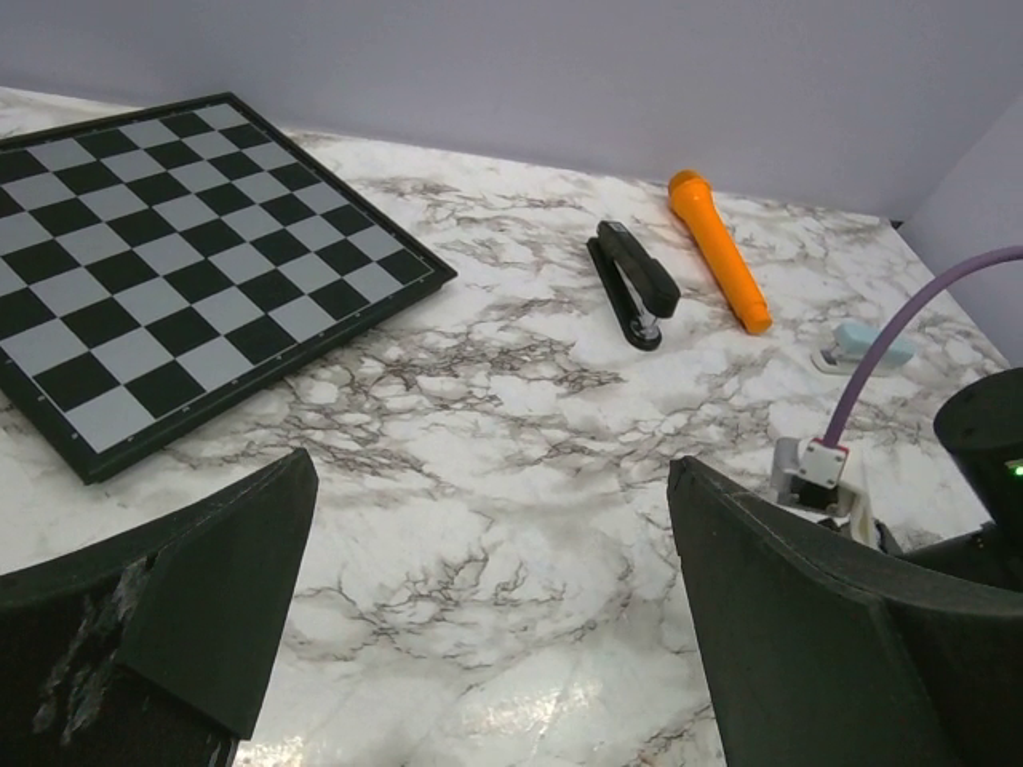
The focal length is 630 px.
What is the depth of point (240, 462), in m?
0.406
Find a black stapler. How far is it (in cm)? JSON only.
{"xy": [644, 294], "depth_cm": 56.2}
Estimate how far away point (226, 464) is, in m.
0.402
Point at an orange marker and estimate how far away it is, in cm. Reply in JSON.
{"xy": [688, 190], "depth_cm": 72.6}
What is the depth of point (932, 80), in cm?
76.0
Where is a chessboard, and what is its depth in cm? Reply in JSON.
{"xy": [186, 259], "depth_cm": 47.1}
